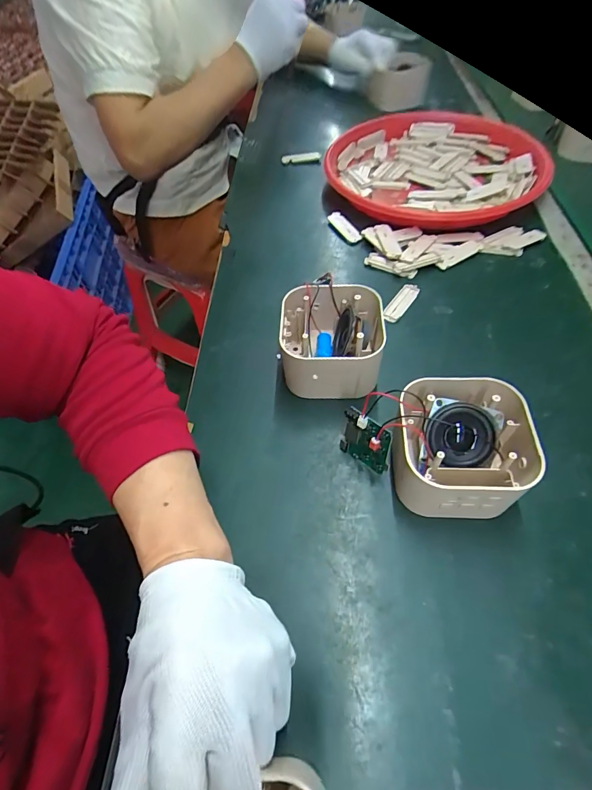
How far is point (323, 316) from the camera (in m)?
0.333
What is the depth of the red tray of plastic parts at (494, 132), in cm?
55.3
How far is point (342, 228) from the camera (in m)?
0.503
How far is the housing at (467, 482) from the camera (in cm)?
29.5
